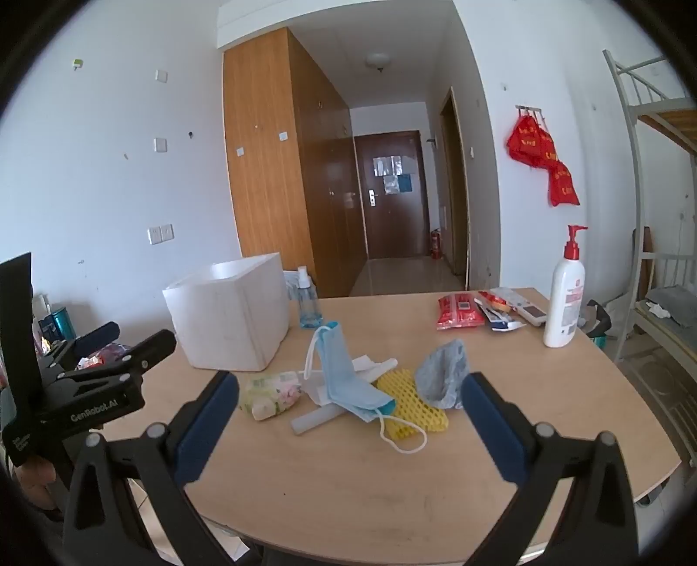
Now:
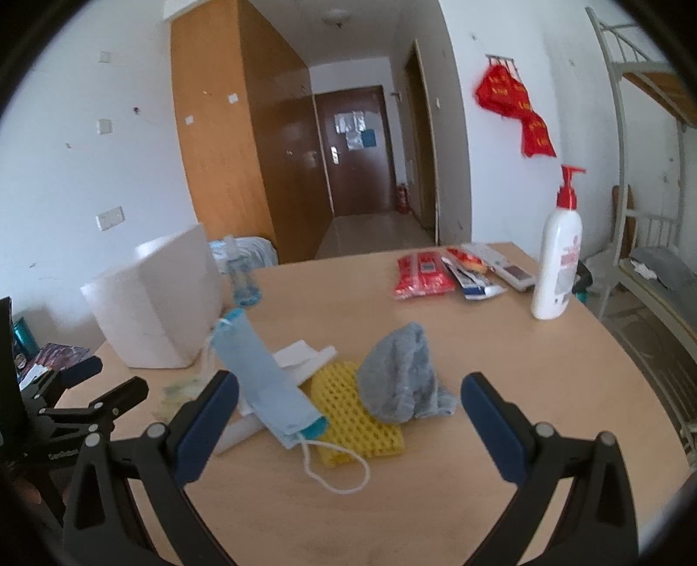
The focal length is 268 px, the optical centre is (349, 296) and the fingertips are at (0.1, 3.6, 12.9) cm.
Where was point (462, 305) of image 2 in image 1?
[490, 336]
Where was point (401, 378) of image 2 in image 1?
[448, 376]
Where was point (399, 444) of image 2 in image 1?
[445, 423]
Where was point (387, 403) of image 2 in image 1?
[437, 394]
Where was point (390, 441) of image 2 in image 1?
[439, 420]
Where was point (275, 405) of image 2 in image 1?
[354, 393]
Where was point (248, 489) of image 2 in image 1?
[327, 458]
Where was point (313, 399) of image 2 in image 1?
[383, 391]
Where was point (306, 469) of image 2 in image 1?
[381, 435]
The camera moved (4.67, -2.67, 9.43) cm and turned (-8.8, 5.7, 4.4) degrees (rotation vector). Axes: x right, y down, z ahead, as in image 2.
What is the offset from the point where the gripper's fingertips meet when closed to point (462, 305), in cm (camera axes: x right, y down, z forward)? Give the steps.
Match in image 1: (490, 336)
Lens distortion: too large to triangulate
Estimated depth ~ 34.7 cm
Right of the camera ~ 15.7 cm
Down from the camera ~ 1.3 cm
Offset = (right, down, depth) - fingertips = (15.7, 1.3, 34.7) - (0.1, 3.6, 12.9) = (15.6, -2.3, 21.8) cm
Between the fingers? no
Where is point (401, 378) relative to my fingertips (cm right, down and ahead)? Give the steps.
Match in image 1: (448, 376)
Lens distortion: too large to triangulate
Estimated depth ~ 19.7 cm
Right of the camera ~ 4.1 cm
Down from the camera ~ 6.4 cm
Offset = (right, down, depth) - fingertips = (4.1, 6.4, 19.7) - (0.1, 3.6, 12.9) = (4.0, 2.8, 6.8) cm
Between the fingers? no
